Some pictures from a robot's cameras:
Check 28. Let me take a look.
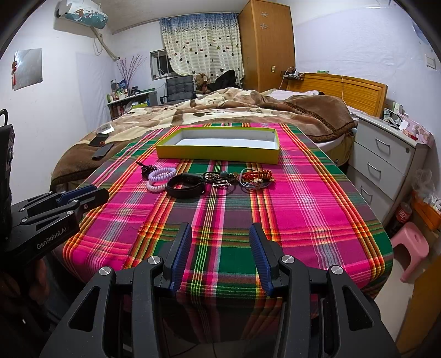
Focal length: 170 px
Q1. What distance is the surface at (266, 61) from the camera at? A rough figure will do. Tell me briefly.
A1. About 170 cm.

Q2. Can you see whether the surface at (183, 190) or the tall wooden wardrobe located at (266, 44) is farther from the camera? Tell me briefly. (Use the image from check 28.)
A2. The tall wooden wardrobe located at (266, 44) is deeper.

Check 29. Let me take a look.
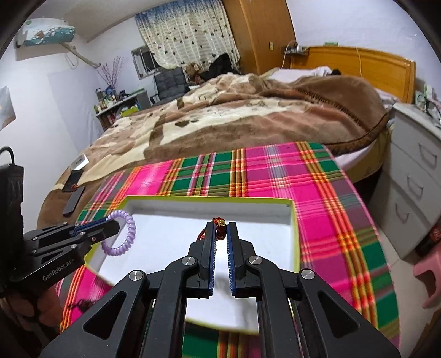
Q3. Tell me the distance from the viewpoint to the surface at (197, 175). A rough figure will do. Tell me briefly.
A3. It's roughly 33 cm from the lens.

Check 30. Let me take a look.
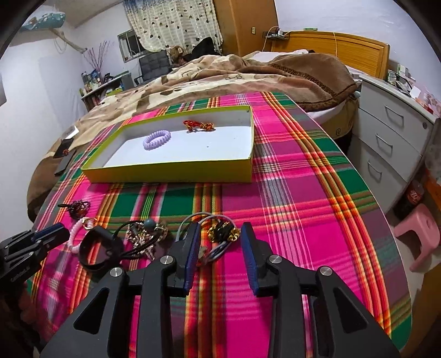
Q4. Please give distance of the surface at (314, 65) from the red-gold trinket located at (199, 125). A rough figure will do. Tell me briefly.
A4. Roughly 76 cm in a straight line.

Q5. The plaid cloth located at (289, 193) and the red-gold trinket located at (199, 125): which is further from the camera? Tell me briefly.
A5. That would be the red-gold trinket.

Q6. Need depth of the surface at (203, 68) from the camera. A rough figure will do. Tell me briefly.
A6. It's roughly 113 cm from the lens.

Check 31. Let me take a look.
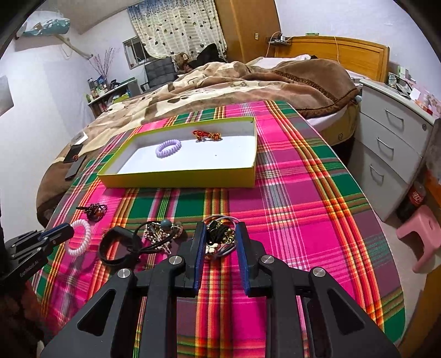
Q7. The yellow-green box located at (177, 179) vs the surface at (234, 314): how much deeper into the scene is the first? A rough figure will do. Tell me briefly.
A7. Estimated 11 cm.

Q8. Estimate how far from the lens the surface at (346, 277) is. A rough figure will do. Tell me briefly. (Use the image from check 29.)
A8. Close to 13 cm.

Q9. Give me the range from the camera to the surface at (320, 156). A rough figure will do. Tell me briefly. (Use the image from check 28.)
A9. The camera is 36 cm from the surface at (320, 156).

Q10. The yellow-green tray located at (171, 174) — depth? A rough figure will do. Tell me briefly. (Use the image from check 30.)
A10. I'd say 19 cm.

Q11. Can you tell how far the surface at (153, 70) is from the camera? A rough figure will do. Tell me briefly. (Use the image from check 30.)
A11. I'd say 195 cm.

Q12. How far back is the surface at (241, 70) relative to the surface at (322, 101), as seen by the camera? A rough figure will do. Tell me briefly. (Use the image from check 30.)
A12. The gap is 45 cm.

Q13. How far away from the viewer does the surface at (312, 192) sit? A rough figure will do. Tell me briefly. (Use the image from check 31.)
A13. The depth is 19 cm.

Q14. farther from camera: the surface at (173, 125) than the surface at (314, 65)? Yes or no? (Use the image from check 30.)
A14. no

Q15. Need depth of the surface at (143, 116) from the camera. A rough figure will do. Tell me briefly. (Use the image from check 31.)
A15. 78 cm.

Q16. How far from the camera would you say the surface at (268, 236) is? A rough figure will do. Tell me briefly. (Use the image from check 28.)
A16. Roughly 19 cm from the viewpoint.

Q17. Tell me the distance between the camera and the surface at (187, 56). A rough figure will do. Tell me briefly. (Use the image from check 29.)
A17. Maybe 193 cm.

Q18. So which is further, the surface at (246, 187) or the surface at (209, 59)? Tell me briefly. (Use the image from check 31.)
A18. That's the surface at (209, 59).

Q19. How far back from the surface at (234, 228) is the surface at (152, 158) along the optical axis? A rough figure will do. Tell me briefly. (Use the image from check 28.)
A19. Around 19 cm, I think.

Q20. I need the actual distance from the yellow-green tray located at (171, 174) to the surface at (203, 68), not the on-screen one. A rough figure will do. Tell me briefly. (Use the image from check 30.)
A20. Straight line: 131 cm.

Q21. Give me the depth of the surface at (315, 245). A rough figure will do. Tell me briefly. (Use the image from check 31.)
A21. 14 cm from the camera.

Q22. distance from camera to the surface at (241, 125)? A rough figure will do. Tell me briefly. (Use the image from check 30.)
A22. Close to 28 cm.

